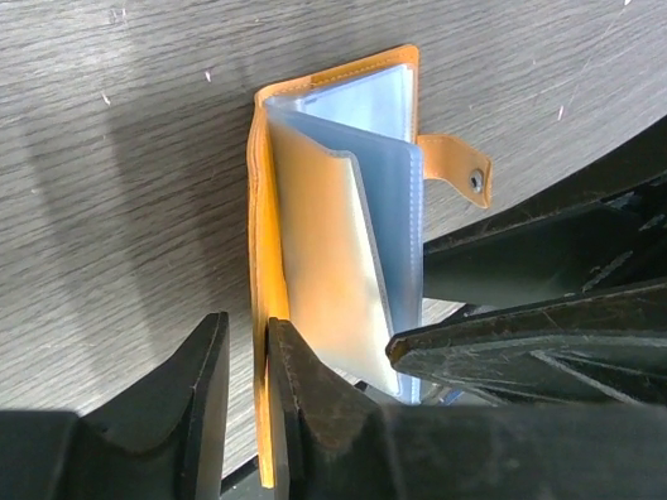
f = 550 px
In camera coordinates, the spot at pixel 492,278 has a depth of 17.8 cm.
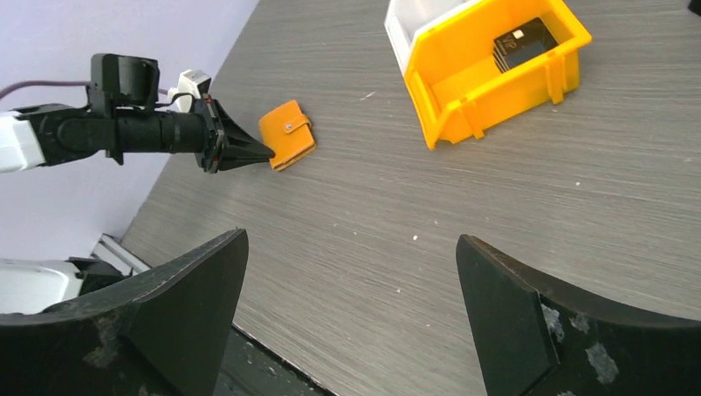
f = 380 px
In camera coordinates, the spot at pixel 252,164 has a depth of 62.9 cm.
